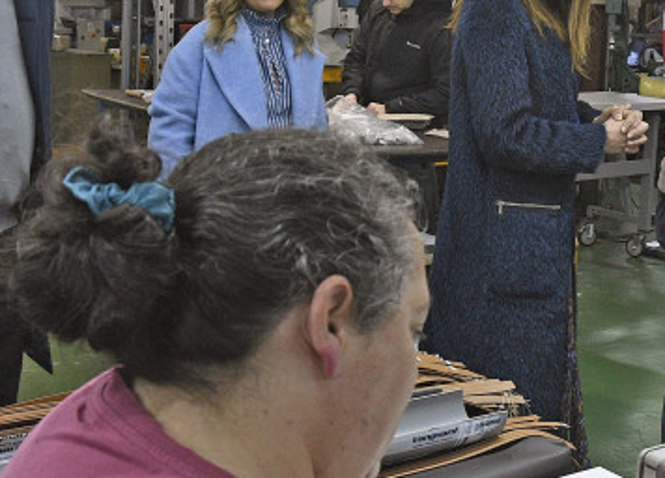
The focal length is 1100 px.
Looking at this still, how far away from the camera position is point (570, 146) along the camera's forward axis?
7.34ft

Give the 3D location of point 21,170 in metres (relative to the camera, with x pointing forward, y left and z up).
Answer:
(2.07, 0.59, 0.13)

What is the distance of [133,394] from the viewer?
0.81 m

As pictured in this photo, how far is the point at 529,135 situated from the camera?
7.26ft

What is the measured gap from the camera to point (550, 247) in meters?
2.31

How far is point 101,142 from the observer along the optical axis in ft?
2.70

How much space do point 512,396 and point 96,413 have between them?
35.3 inches

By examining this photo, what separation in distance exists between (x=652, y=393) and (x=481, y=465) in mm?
2582

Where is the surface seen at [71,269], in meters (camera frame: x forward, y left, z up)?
(0.79, 0.19, -0.02)

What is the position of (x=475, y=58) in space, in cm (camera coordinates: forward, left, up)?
(226, -30, 37)

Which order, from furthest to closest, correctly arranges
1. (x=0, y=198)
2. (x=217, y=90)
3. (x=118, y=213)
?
(x=217, y=90), (x=0, y=198), (x=118, y=213)

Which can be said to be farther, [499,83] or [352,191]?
[499,83]

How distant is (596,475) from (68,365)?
8.43 ft

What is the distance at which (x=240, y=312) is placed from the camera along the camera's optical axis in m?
0.76

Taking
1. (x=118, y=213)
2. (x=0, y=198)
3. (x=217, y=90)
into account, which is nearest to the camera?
(x=118, y=213)

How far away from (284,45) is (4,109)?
1.01m

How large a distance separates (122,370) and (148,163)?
155 millimetres

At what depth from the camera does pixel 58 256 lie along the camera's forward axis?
0.79 m

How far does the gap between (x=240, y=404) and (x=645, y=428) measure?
3.00 meters

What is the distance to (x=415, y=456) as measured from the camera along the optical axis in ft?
4.65

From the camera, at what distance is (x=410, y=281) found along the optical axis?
2.74 feet

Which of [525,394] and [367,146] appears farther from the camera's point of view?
[525,394]

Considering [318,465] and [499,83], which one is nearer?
[318,465]
